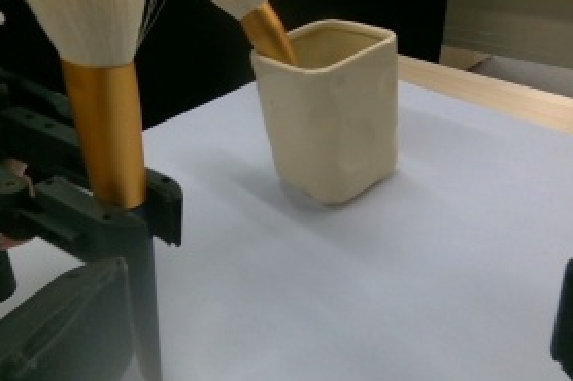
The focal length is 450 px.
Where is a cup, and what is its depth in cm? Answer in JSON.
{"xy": [326, 97], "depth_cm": 27.9}
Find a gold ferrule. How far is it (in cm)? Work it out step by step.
Location: (102, 85)
Edges: (79, 136), (141, 128)
Size in the image = √((141 - 79)² + (136 - 128)²) = 63 px
Real size ≈ 1.7 cm
Distance = focal length · real size / size in the image = 450 · 1.7 / 63 = 12.1 cm
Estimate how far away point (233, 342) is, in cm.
26.3
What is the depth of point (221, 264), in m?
0.313
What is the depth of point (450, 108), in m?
0.426
